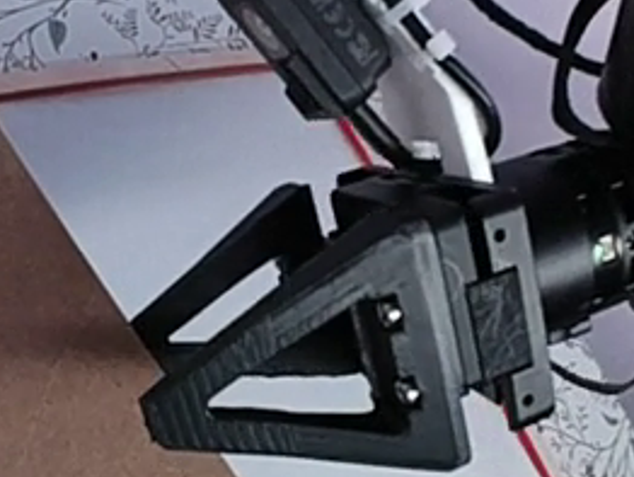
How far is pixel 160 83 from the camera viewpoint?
0.589 metres

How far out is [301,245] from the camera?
0.869 feet

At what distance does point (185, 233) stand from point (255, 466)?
0.518 ft

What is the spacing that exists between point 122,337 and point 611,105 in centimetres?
16.4

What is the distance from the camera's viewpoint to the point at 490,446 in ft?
1.989

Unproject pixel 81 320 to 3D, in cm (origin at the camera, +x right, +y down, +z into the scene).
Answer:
(-7.2, 2.5, 24.4)

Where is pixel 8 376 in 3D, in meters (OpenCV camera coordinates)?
(-0.093, 0.041, 0.235)

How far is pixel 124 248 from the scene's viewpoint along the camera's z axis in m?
0.498

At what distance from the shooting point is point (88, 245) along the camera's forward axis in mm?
482

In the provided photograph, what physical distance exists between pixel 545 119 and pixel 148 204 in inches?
16.95

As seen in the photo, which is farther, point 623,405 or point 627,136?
point 623,405

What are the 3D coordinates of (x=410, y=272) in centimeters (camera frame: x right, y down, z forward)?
(2.2, 0.8, 19.4)

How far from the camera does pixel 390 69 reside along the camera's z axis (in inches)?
8.54

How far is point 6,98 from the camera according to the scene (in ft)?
1.598

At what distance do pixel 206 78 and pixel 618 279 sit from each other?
0.440 m

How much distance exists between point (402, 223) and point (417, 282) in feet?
0.046

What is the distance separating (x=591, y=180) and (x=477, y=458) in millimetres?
390

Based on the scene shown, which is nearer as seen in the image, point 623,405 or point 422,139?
point 422,139

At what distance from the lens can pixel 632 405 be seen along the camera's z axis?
80.8 centimetres

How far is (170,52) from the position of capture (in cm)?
61.3

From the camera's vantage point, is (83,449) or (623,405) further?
(623,405)
